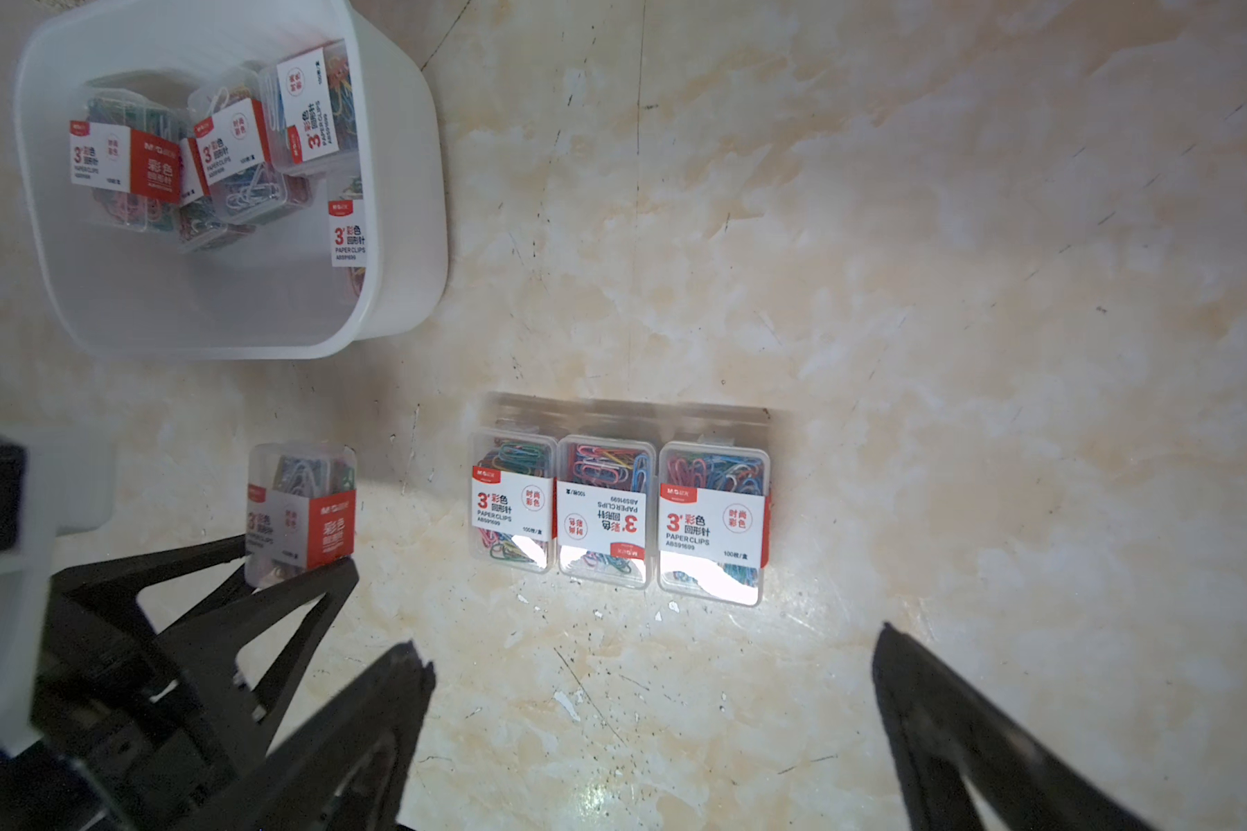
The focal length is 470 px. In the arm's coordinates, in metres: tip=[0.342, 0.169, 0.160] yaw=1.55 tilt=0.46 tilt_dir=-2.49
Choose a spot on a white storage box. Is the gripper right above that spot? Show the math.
White storage box: pixel (256, 298)
Going straight down, the gripper lands at: (731, 491)
Offset right in the image ~ -0.318 m
Offset up in the image ~ 0.087 m
Image right, in the arm's axes = (cos(yaw), sin(yaw)) = (cos(1.55), sin(1.55)) = (0.021, 1.000)
Image up, in the arm's axes = (-sin(yaw), cos(yaw)) = (-1.000, 0.021)
Move = offset right * image right + offset up * image up = -0.318 * (0.021, 1.000) + 0.087 * (-1.000, 0.021) = (-0.094, -0.316) m
Target = tip + move = (0.342, 0.169) + (-0.094, -0.316) = (0.248, -0.147) m
Length of the move = sqrt((-0.094)**2 + (-0.316)**2) = 0.330 m
Lined up (within 0.02 m)? 0.330 >= 0.02, so no
